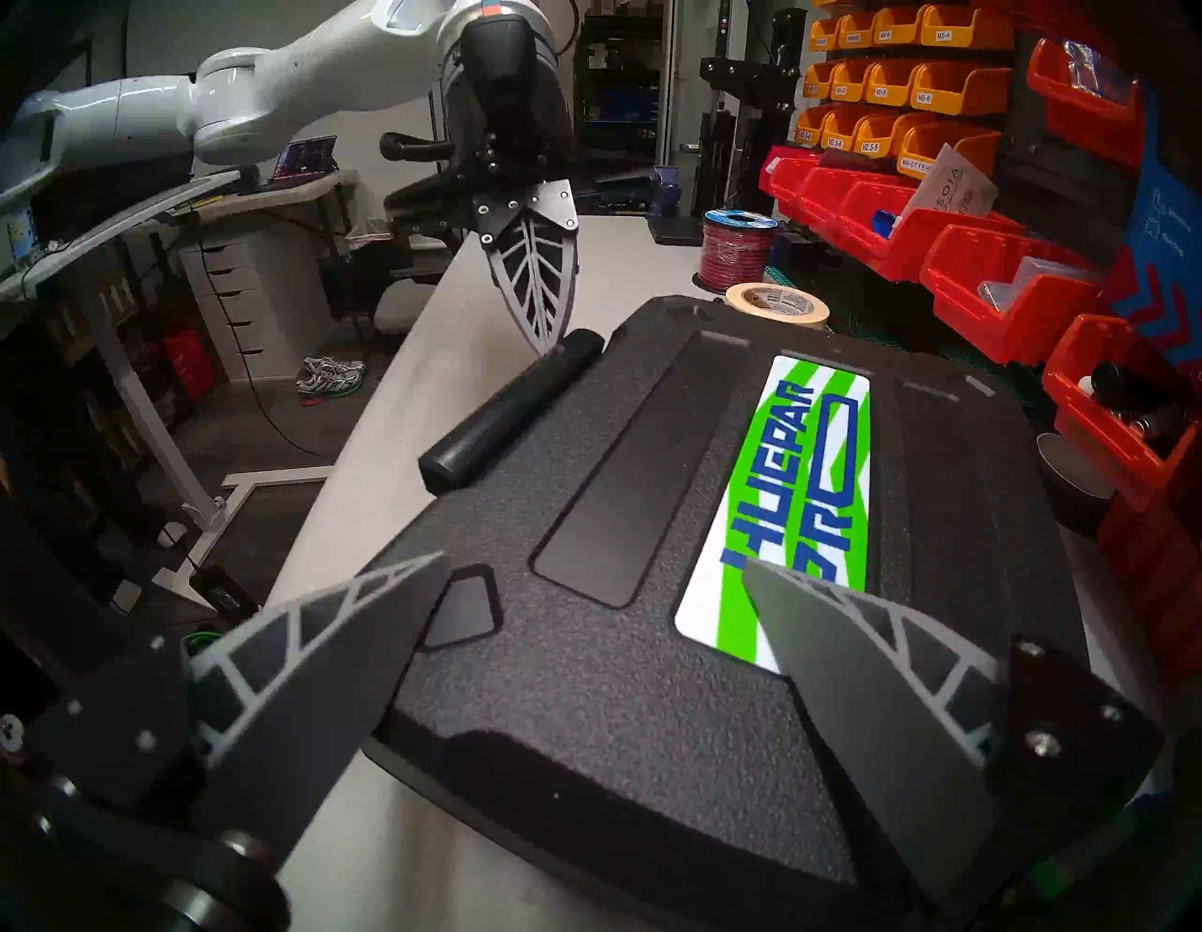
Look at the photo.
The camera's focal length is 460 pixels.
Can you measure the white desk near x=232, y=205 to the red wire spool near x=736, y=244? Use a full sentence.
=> Going straight from the white desk near x=232, y=205 to the red wire spool near x=736, y=244 covers 78.5 inches.
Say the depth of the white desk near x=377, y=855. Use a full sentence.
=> In camera coordinates, the white desk near x=377, y=855 has a depth of 5.7 inches.
